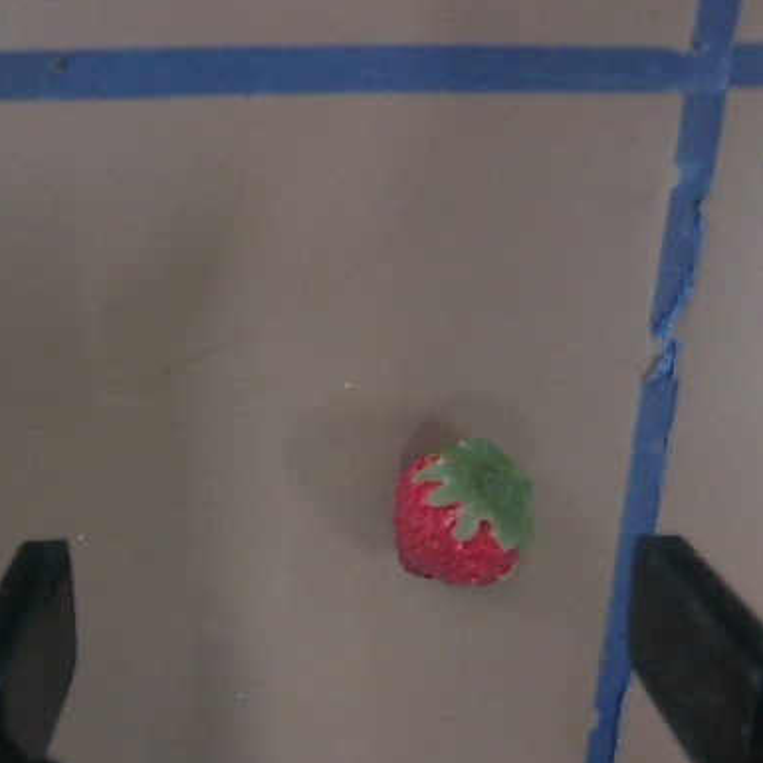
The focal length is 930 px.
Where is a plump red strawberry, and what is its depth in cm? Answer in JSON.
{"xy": [460, 512], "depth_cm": 19.8}
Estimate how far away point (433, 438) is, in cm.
22.1
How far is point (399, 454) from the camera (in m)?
0.221
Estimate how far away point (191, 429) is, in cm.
21.3
